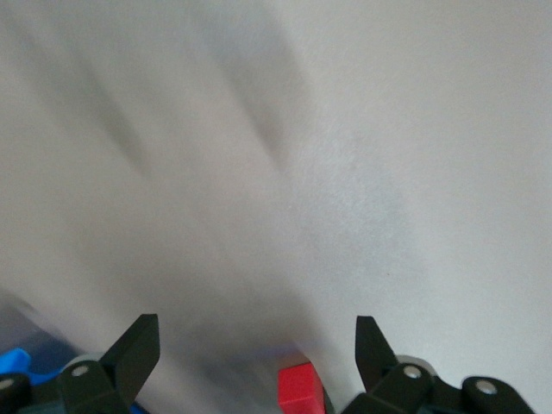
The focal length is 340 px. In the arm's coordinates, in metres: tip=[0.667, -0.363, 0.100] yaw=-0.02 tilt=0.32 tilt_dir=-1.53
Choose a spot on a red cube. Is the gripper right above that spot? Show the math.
Red cube: at (301, 386)
Where the gripper would land: (261, 245)
Gap right in the image ≈ 0.029 m
Gap up in the image ≈ -0.129 m
Image right, in the arm's axes = (cos(yaw), sin(yaw)) = (cos(-0.02), sin(-0.02)) = (1.000, -0.020)
Image up, in the arm's axes = (-sin(yaw), cos(yaw)) = (0.020, 1.000)
Move = gap right × image right + gap up × image up = 0.029 × (1.000, -0.020) + (-0.129) × (0.020, 1.000) = (0.026, -0.130) m
Target = tip + move = (0.667, -0.363) + (0.026, -0.130) = (0.693, -0.493) m
Distance to move = √(0.026² + (-0.130)²) = 0.133 m
Lined up (within 0.02 m)? 0.133 ≥ 0.02, so no
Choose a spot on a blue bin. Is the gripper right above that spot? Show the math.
Blue bin: at (21, 362)
Where the gripper would land: (261, 245)
Gap right in the image ≈ -0.180 m
Gap up in the image ≈ -0.075 m
Image right, in the arm's axes = (cos(yaw), sin(yaw)) = (cos(-0.02), sin(-0.02)) = (1.000, -0.020)
Image up, in the arm's axes = (-sin(yaw), cos(yaw)) = (0.020, 1.000)
Move = gap right × image right + gap up × image up = -0.180 × (1.000, -0.020) + (-0.075) × (0.020, 1.000) = (-0.181, -0.071) m
Target = tip + move = (0.667, -0.363) + (-0.181, -0.071) = (0.486, -0.434) m
Distance to move = √((-0.181)² + (-0.071)²) = 0.194 m
Lined up (within 0.02 m)? 0.194 ≥ 0.02, so no
